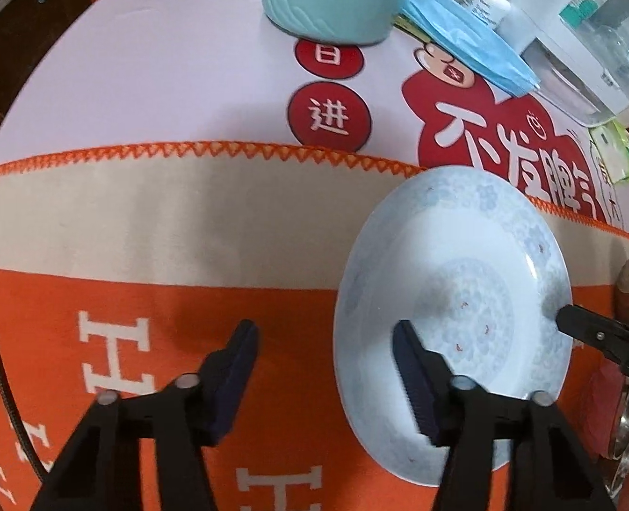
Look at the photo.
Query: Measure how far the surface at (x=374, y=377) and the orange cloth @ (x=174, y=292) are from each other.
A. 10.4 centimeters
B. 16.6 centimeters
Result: A. 10.4 centimeters
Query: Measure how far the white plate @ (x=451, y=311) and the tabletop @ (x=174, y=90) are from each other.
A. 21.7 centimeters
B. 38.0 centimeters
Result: A. 21.7 centimeters
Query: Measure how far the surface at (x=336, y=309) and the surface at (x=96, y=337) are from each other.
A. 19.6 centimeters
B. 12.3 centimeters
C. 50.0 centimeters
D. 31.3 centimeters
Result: B. 12.3 centimeters
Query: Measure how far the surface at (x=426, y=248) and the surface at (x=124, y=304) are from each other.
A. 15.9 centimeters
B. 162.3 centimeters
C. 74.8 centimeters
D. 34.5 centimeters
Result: A. 15.9 centimeters
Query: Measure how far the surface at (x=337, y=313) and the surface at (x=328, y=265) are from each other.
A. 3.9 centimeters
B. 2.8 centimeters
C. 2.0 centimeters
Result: A. 3.9 centimeters
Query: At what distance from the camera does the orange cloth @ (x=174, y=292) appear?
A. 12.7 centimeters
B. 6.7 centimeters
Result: A. 12.7 centimeters
